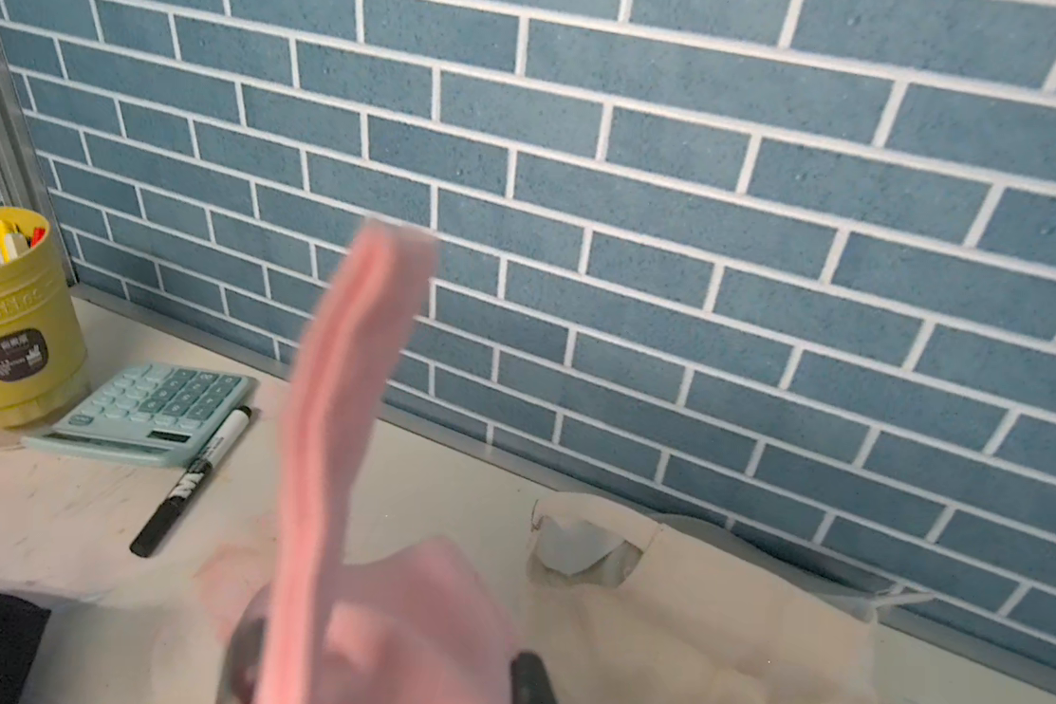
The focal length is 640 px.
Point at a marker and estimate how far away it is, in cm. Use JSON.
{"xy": [231, 430], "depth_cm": 56.3}
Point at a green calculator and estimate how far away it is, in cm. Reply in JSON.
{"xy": [155, 415], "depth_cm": 55.5}
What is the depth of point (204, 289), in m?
0.679
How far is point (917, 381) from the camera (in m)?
0.415
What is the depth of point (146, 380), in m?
0.596
